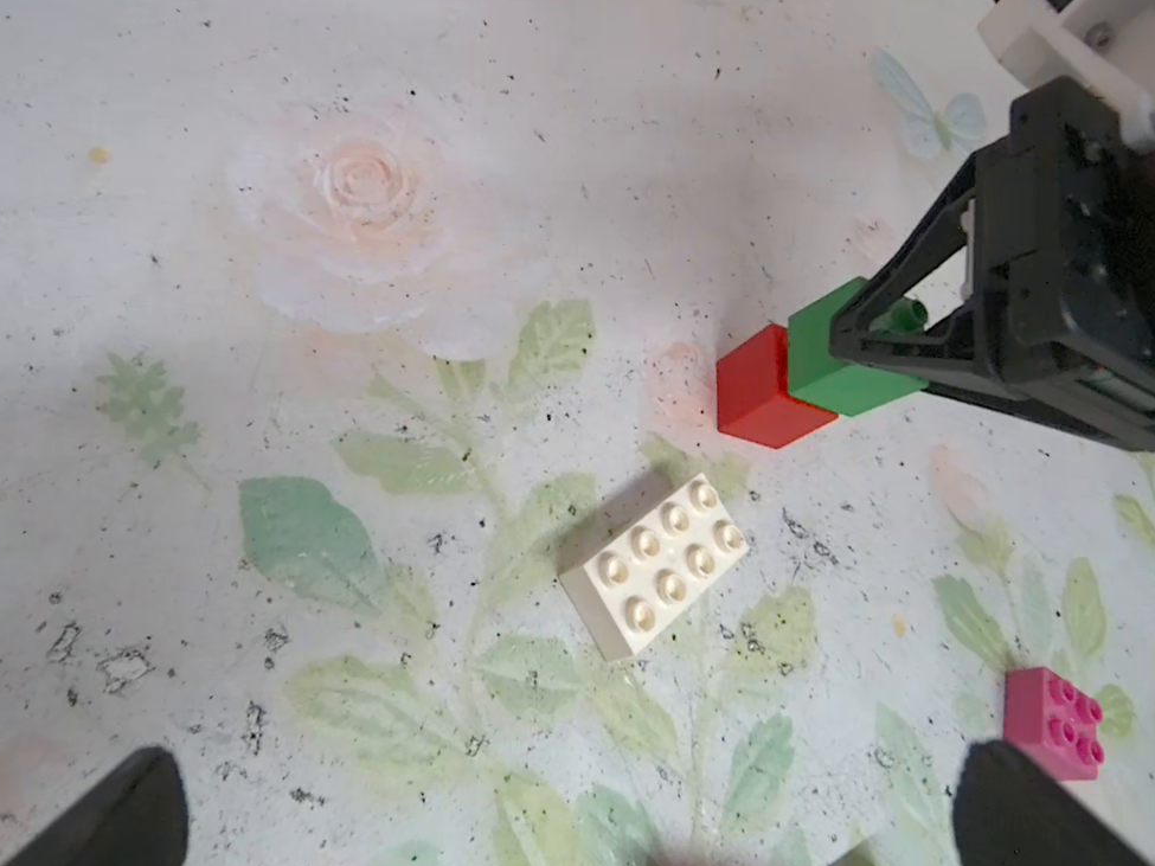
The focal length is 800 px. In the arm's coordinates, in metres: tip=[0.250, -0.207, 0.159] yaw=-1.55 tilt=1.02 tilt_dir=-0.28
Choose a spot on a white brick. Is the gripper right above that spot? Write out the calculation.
White brick: at (650, 562)
Spot straight below the gripper: (331, 791)
Gap right in the picture ≈ 0.093 m
Gap up in the picture ≈ 0.064 m
Picture right, in the arm's axes = (cos(yaw), sin(yaw)) = (cos(-1.55), sin(-1.55)) = (0.021, -1.000)
Picture up, in the arm's axes = (-sin(yaw), cos(yaw)) = (1.000, 0.021)
Move = gap right · picture right + gap up · picture up = 0.093 · (0.021, -1.000) + 0.064 · (1.000, 0.021) = (0.066, -0.092) m
New position = tip + move = (0.250, -0.207) + (0.066, -0.092) = (0.316, -0.299) m
Length of the move = √(0.066² + (-0.092)²) = 0.113 m
Lined up (within 0.02 m)? 0.113 ≥ 0.02, so no
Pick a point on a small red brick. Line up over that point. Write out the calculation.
Small red brick: at (768, 389)
Spot straight below the gripper: (331, 791)
Gap right in the picture ≈ 0.144 m
Gap up in the picture ≈ 0.131 m
Picture right, in the arm's axes = (cos(yaw), sin(yaw)) = (cos(-1.55), sin(-1.55)) = (0.021, -1.000)
Picture up, in the arm's axes = (-sin(yaw), cos(yaw)) = (1.000, 0.021)
Move = gap right · picture right + gap up · picture up = 0.144 · (0.021, -1.000) + 0.131 · (1.000, 0.021) = (0.134, -0.141) m
New position = tip + move = (0.250, -0.207) + (0.134, -0.141) = (0.384, -0.348) m
Length of the move = √(0.134² + (-0.141)²) = 0.195 m
Lined up already (within 0.02 m)? 0.195 ≥ 0.02, so no
